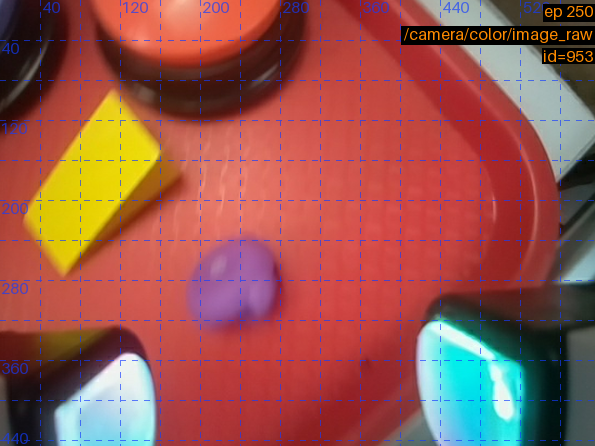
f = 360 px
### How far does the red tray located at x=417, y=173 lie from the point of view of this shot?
Somewhere near 15.1 cm.

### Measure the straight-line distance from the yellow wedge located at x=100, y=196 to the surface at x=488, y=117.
Approximately 15.4 cm.

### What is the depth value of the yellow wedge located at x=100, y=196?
Estimated at 12.6 cm.

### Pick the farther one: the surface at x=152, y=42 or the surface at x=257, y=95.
The surface at x=257, y=95, I'd say.

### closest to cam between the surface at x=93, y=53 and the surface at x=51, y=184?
The nearer one is the surface at x=51, y=184.

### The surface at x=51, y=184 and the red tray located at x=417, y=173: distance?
Estimated: 14.6 cm.

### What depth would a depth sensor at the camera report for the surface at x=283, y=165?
Roughly 14.8 cm from the viewpoint.

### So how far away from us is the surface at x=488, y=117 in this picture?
About 14.4 cm from the camera.

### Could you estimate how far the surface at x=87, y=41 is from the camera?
The depth is 15.1 cm.

